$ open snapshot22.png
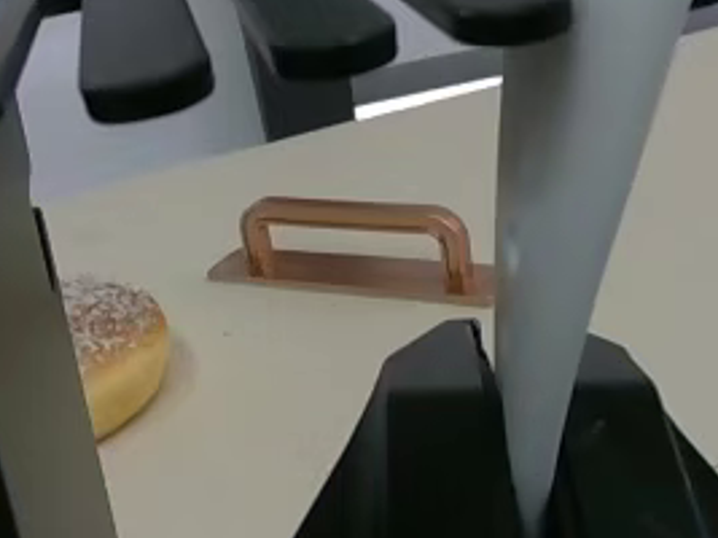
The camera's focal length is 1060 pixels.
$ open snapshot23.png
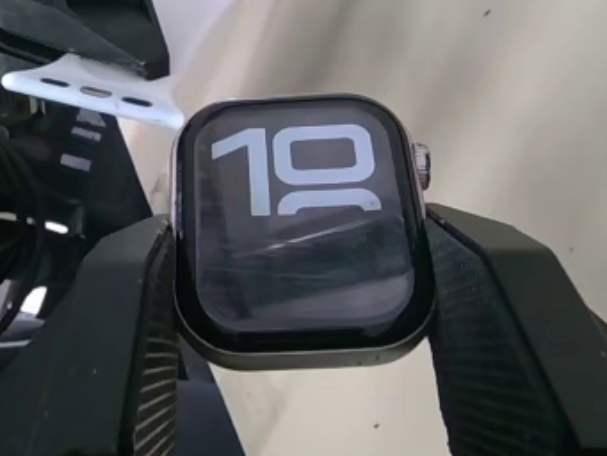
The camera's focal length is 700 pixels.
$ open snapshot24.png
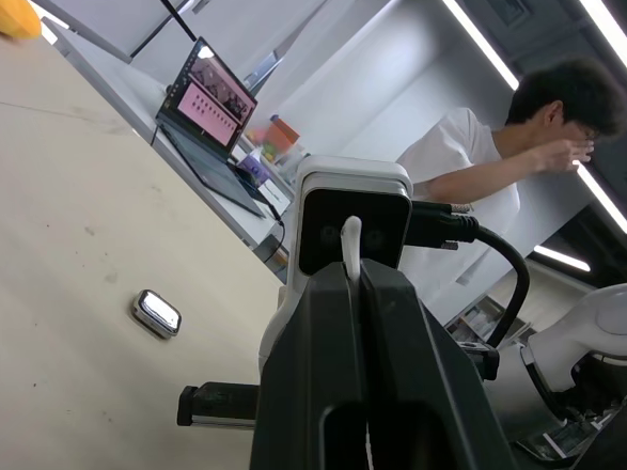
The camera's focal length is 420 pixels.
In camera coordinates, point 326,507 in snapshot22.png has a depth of seventy-one millimetres.
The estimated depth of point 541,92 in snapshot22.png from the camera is sixty-four millimetres.
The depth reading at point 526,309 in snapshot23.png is seventy-two millimetres.
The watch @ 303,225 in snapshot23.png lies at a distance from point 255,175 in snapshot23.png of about eleven millimetres.
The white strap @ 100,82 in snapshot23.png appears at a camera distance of one hundred seven millimetres.
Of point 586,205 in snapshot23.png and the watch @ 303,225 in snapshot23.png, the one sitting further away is point 586,205 in snapshot23.png.
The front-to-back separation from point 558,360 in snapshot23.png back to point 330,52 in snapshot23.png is two hundred one millimetres.
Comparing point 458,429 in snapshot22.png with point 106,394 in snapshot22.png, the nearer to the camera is point 458,429 in snapshot22.png.
